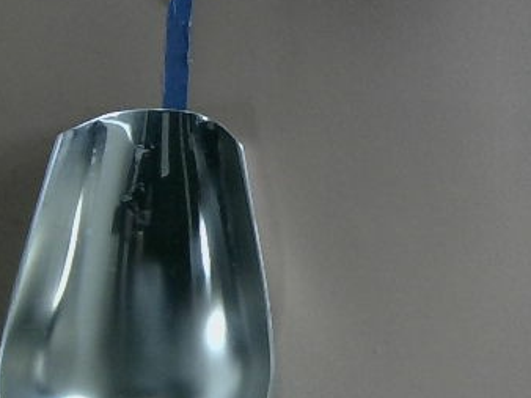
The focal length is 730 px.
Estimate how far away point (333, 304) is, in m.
0.307
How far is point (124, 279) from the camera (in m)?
0.276
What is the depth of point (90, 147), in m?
0.283
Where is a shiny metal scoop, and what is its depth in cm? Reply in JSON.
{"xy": [135, 326], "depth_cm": 27.5}
